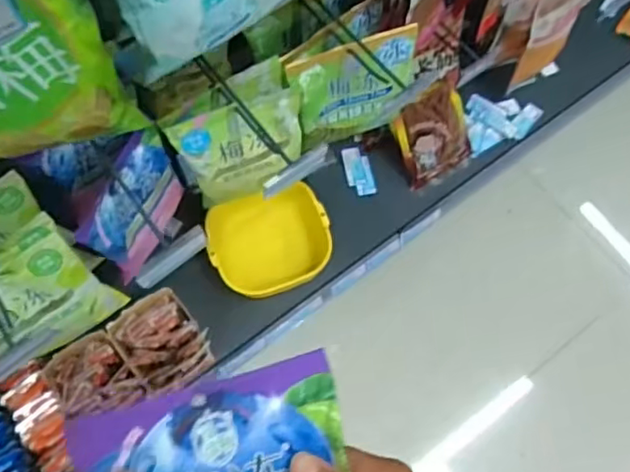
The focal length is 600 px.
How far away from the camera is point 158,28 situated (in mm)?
470

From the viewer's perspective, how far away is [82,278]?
2.355ft

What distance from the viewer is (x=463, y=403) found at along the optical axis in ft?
5.063

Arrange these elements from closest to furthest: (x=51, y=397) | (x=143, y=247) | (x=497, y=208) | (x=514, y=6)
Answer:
(x=143, y=247) < (x=51, y=397) < (x=514, y=6) < (x=497, y=208)

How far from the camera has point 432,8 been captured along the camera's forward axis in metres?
0.883

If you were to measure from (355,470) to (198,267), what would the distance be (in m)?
0.803

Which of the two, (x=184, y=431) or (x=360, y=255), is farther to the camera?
(x=360, y=255)

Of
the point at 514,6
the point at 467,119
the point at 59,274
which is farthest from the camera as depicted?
the point at 467,119

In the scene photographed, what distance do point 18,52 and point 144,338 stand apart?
2.030 ft

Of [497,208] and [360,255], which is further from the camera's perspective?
[497,208]

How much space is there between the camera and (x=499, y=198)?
1.422m

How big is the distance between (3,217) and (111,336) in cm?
30.2

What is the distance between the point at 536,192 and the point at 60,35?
48.22 inches

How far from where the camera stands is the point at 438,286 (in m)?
1.510

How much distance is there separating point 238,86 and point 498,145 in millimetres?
701

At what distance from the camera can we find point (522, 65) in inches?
46.96

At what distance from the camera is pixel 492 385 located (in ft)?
4.991

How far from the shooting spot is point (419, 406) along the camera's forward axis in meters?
1.543

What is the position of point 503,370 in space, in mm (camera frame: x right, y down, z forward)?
(475, 338, 1506)

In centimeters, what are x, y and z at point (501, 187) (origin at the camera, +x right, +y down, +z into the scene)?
(44.2, -11.5, 141.3)

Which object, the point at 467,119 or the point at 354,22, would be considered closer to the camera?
the point at 354,22

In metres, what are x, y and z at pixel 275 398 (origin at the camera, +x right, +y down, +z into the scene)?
(-0.024, 0.098, 0.362)

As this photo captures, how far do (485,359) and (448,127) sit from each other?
2.147 ft
